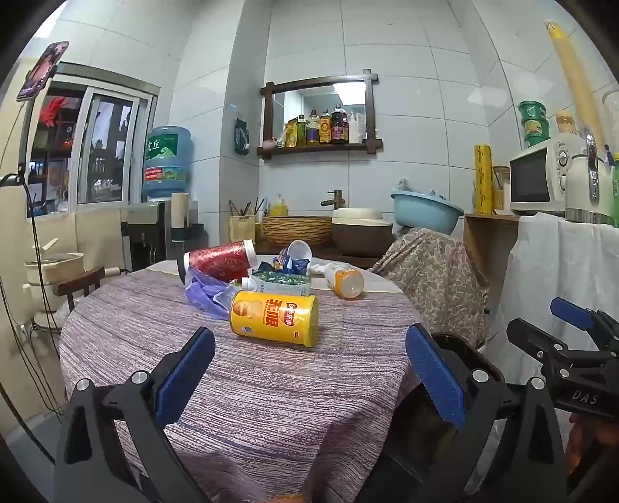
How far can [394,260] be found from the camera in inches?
34.41

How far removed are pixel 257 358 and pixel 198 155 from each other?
4.192 ft

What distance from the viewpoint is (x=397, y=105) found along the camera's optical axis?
1146 mm

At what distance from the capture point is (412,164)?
1203 mm

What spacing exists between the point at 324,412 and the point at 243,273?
0.390 m

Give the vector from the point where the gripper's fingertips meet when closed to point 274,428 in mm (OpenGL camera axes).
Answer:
(-31, -116, -39)

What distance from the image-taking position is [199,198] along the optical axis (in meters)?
1.211

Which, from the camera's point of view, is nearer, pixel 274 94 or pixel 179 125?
pixel 179 125

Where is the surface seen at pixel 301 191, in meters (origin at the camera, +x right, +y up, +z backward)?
(-0.053, 0.416, -1.446)

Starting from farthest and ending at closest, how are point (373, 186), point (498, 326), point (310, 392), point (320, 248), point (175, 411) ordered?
point (373, 186)
point (320, 248)
point (498, 326)
point (310, 392)
point (175, 411)

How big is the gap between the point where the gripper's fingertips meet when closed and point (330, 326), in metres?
0.255

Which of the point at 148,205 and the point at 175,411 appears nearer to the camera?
the point at 175,411

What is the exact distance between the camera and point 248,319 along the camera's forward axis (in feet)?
0.981

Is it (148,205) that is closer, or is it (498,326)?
(498,326)

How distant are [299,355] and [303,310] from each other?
0.061 meters

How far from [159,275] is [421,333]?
71.8 centimetres

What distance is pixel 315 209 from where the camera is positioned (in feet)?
4.716

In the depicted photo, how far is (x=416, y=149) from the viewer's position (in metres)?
1.176

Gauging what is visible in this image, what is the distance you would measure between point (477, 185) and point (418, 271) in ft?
2.018

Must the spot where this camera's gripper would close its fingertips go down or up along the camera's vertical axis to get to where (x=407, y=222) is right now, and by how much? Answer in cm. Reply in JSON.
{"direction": "up", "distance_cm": 18.9}

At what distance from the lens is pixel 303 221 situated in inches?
40.77

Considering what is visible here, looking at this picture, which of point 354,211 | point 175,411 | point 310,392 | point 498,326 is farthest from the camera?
point 354,211

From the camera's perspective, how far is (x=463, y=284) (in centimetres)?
80.6

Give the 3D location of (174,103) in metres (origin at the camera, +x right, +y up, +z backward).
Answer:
(-0.932, 1.068, -1.177)

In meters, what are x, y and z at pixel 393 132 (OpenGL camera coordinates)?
(0.491, 0.738, -1.198)

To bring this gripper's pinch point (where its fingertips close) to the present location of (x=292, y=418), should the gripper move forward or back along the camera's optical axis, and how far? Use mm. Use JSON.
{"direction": "forward", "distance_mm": 53}

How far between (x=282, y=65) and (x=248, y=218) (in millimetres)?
1188
